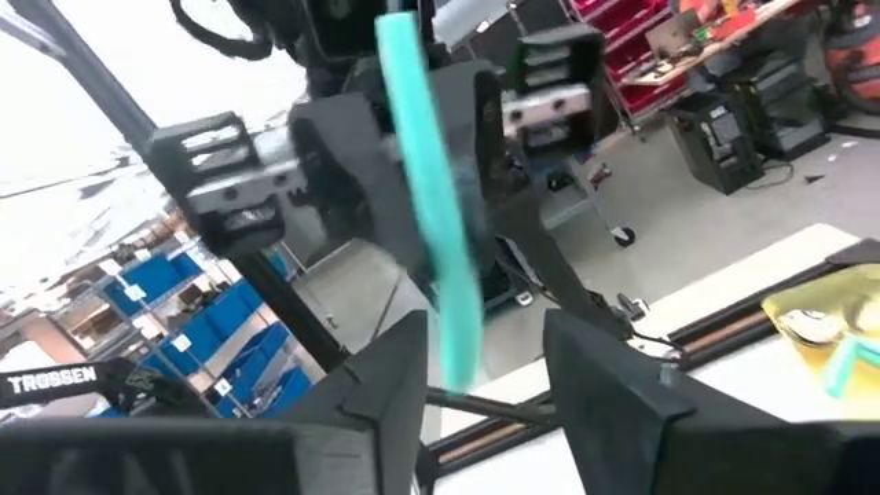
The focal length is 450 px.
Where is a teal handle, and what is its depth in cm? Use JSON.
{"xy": [439, 255], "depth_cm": 12.1}
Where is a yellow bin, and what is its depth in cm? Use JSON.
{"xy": [825, 323], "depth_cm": 52.6}
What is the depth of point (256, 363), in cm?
373.9
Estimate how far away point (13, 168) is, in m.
2.921
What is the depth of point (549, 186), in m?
3.488
